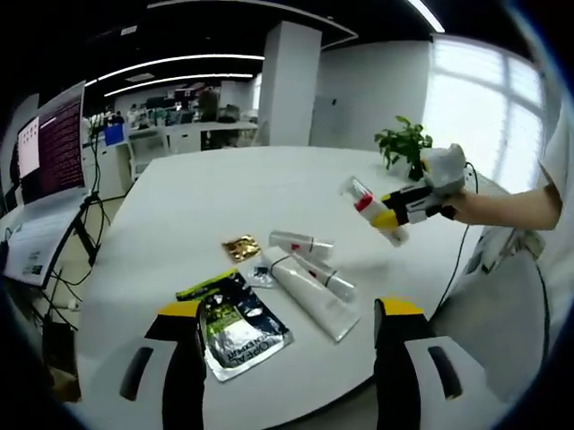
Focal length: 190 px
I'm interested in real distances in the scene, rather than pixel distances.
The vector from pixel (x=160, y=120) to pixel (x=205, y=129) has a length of 3.4m.
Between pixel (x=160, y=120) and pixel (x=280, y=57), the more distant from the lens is pixel (x=160, y=120).
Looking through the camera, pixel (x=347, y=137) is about 3.1m away.
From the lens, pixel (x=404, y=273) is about 0.3m away.
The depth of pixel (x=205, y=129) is 2.0m.
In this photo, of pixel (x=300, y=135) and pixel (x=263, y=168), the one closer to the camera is pixel (x=263, y=168).
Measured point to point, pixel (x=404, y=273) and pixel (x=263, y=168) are 0.7m apart.
